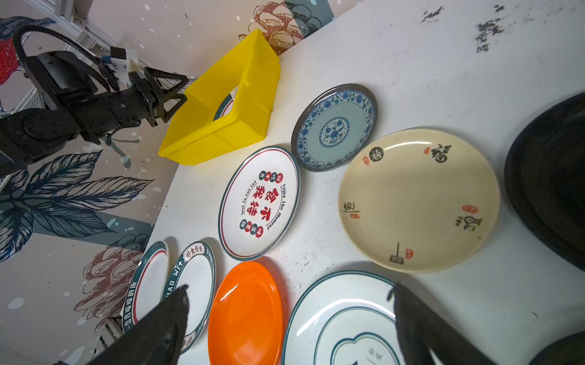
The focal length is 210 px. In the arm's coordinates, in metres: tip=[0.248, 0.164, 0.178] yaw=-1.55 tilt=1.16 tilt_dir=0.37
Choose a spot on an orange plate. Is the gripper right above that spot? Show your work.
Orange plate: pixel (244, 341)
Where the gripper would land: (392, 307)
Offset right in the picture ≈ -0.209 m
Offset up in the picture ≈ -0.032 m
Picture right, in the arm's axes = (cos(yaw), sin(yaw)) = (cos(-1.55), sin(-1.55)) = (0.021, -1.000)
Picture up, in the arm's axes = (-sin(yaw), cos(yaw)) = (1.000, 0.021)
Move = offset right × picture right + offset up × picture up = -0.209 × (0.021, -1.000) + (-0.032) × (1.000, 0.021) = (-0.036, 0.208) m
Target = tip + move = (0.248, 0.164) + (-0.036, 0.208) = (0.212, 0.372) m
Length of the move = √((-0.036)² + 0.208²) = 0.211 m
Lined up (within 0.02 m)? 0.211 ≥ 0.02, so no
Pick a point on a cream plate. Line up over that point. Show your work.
Cream plate: pixel (419, 190)
Where the gripper would land: (392, 307)
Offset right in the picture ≈ 0.057 m
Offset up in the picture ≈ 0.104 m
Picture right, in the arm's axes = (cos(yaw), sin(yaw)) = (cos(-1.55), sin(-1.55)) = (0.021, -1.000)
Picture up, in the arm's axes = (-sin(yaw), cos(yaw)) = (1.000, 0.021)
Move = offset right × picture right + offset up × picture up = 0.057 × (0.021, -1.000) + 0.104 × (1.000, 0.021) = (0.105, -0.055) m
Target = tip + move = (0.248, 0.164) + (0.105, -0.055) = (0.353, 0.109) m
Length of the move = √(0.105² + (-0.055)²) = 0.119 m
Lined up before moving (within 0.02 m)? 0.119 ≥ 0.02, so no
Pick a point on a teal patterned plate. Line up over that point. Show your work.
Teal patterned plate: pixel (334, 128)
Where the gripper would land: (392, 307)
Offset right in the picture ≈ -0.027 m
Offset up in the picture ≈ 0.242 m
Picture right, in the arm's axes = (cos(yaw), sin(yaw)) = (cos(-1.55), sin(-1.55)) = (0.021, -1.000)
Picture up, in the arm's axes = (-sin(yaw), cos(yaw)) = (1.000, 0.021)
Move = offset right × picture right + offset up × picture up = -0.027 × (0.021, -1.000) + 0.242 × (1.000, 0.021) = (0.241, 0.032) m
Target = tip + move = (0.248, 0.164) + (0.241, 0.032) = (0.489, 0.196) m
Length of the move = √(0.241² + 0.032²) = 0.243 m
Lined up before moving (within 0.02 m)? 0.243 ≥ 0.02, so no
